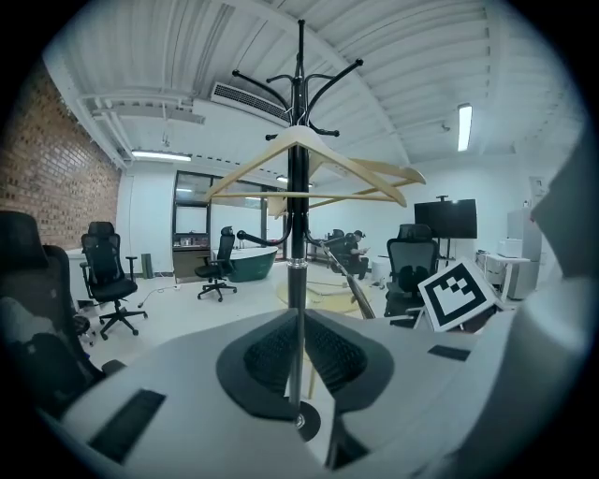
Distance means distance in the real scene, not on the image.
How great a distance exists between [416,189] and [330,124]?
4234 millimetres

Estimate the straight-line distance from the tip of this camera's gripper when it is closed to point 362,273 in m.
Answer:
5.568

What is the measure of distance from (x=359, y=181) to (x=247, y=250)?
6483mm

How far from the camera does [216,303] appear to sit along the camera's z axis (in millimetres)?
3208

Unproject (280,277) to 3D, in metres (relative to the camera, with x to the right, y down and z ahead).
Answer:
(-0.874, 1.710, 5.766)

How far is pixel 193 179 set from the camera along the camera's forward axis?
5.454 metres

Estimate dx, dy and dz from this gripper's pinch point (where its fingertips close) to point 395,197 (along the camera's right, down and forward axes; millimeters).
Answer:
(304, -181, 308)

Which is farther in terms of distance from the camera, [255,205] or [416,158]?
[255,205]

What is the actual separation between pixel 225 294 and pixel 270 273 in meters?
2.587

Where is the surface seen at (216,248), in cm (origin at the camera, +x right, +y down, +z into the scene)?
(-407.2, 58.4, 628.4)

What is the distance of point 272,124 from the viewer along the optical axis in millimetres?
3029

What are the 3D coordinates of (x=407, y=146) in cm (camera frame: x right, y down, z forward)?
(387.8, -329.3, 400.4)

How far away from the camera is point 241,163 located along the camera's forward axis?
603.6 cm

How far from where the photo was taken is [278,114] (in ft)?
8.922

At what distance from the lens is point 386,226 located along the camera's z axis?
5.812 metres

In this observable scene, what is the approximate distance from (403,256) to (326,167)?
17.878 ft

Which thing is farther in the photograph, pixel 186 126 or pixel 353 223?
pixel 353 223

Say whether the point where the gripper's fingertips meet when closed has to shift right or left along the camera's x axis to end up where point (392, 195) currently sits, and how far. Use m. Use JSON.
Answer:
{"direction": "right", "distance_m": 0.295}

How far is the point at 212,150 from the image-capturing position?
462.7cm

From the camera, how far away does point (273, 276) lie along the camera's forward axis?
582.1 centimetres

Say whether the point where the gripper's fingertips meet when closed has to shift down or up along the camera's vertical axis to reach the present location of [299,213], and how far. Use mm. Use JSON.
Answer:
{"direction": "up", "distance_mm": 142}

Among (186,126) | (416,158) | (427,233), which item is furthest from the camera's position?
(416,158)

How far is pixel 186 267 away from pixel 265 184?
5826mm

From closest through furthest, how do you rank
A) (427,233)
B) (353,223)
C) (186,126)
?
(427,233)
(186,126)
(353,223)

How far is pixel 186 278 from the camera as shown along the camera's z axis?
433.8 centimetres

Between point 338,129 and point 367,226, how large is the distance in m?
4.417

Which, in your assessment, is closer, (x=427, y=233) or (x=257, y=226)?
(x=427, y=233)
